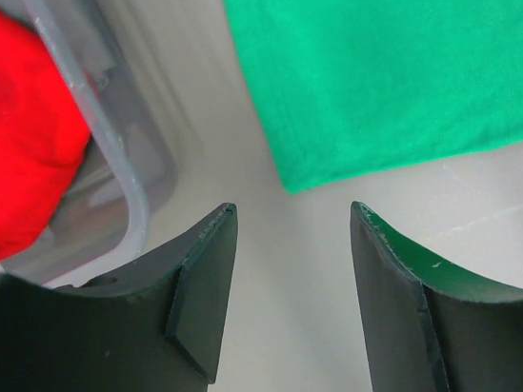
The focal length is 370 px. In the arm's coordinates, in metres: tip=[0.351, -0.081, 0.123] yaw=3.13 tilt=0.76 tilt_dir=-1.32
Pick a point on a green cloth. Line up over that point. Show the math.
Green cloth: pixel (392, 49)
Spot straight below the gripper: (332, 171)
Error right in the picture ≈ 0.037 m
Error up in the picture ≈ 0.076 m
Picture right, in the arm's axes = (cos(yaw), sin(yaw)) = (cos(3.13), sin(3.13)) = (-1.000, 0.012)
Picture up, in the arm's axes = (-sin(yaw), cos(yaw)) = (-0.012, -1.000)
Move = error right · picture right + error up · picture up = 0.037 · (-1.000, 0.012) + 0.076 · (-0.012, -1.000) = (-0.038, -0.076) m
New position = tip + move = (0.351, -0.081) + (-0.038, -0.076) = (0.313, -0.157) m
Distance to move = √((-0.038)² + (-0.076)²) = 0.085 m
Lined up to begin with (within 0.02 m)? 0.085 ≥ 0.02, so no
